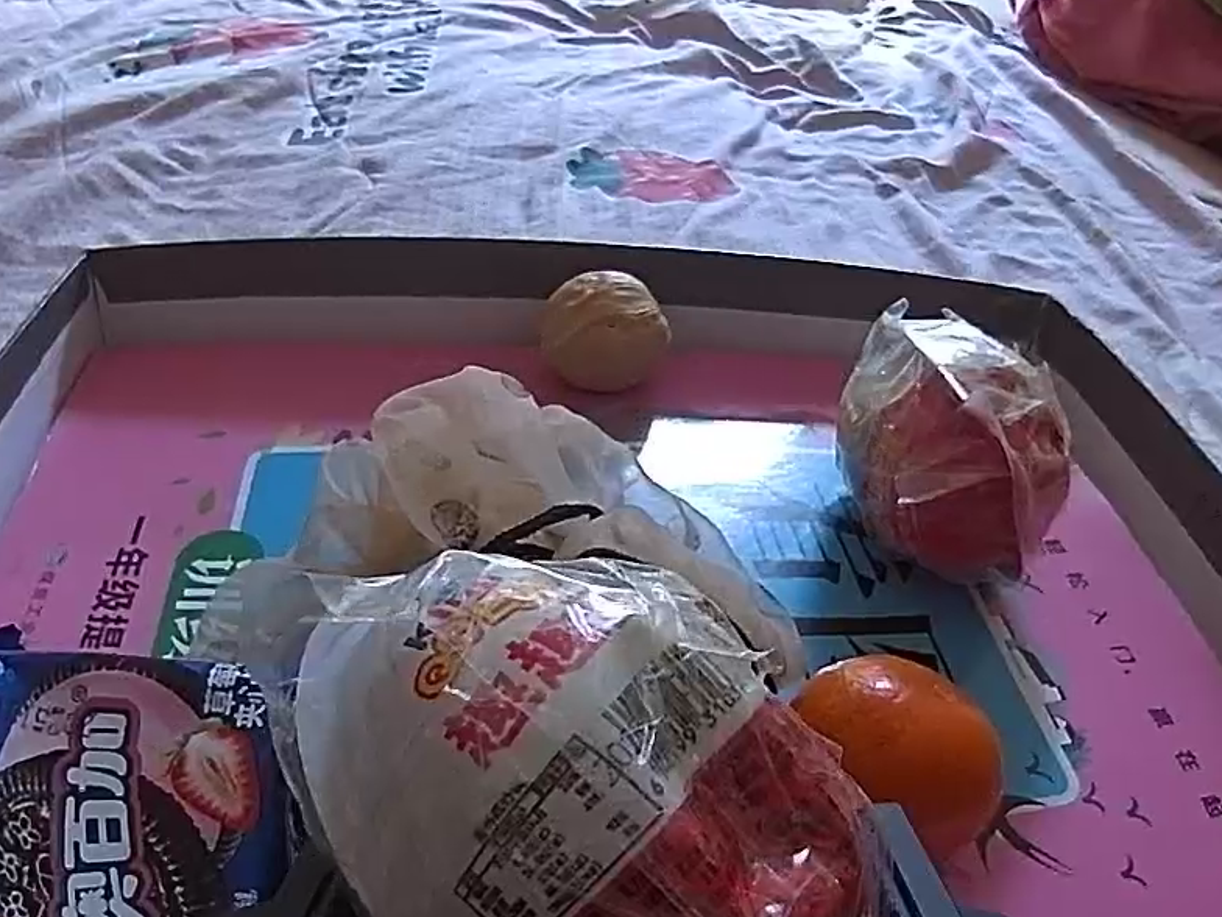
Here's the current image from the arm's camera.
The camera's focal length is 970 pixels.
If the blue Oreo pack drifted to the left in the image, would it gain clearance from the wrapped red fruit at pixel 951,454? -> yes
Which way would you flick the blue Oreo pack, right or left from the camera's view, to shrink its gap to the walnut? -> right
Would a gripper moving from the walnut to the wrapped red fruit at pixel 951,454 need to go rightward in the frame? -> yes
